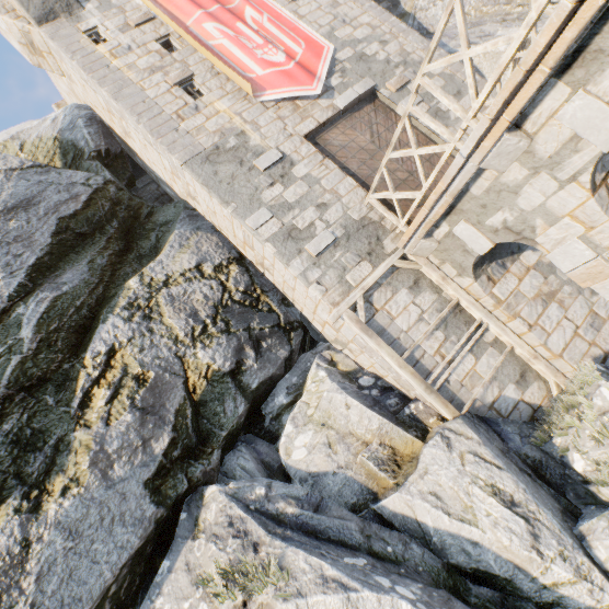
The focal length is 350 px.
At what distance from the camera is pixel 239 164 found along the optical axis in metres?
8.83

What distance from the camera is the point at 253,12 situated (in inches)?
417

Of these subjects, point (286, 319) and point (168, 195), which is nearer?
point (286, 319)

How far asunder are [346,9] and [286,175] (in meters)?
7.24

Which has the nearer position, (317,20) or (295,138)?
(295,138)

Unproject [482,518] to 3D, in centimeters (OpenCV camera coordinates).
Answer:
(268, 320, 540)

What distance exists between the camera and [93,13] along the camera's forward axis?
10.2 metres

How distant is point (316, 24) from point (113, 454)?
42.9 ft

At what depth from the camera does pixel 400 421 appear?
739 centimetres

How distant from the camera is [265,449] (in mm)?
8149

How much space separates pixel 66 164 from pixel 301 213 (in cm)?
780

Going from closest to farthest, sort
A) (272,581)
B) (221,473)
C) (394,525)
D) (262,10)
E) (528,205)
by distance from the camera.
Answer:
(272,581) < (528,205) < (394,525) < (221,473) < (262,10)

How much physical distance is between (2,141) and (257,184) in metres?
9.62

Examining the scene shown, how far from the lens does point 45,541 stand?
5.57 m

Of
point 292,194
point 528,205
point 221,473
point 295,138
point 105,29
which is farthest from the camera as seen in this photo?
point 105,29

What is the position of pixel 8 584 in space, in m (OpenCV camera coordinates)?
(-4.22, 3.97, 5.23)

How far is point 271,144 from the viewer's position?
360 inches

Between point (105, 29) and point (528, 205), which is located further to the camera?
point (105, 29)

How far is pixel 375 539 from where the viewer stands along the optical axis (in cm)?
574

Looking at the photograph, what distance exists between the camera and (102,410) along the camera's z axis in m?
6.81

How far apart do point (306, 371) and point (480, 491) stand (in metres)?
4.55

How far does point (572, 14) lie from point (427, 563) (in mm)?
7237

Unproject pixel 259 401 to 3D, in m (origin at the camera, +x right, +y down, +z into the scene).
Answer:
(-1.11, 2.35, 8.72)
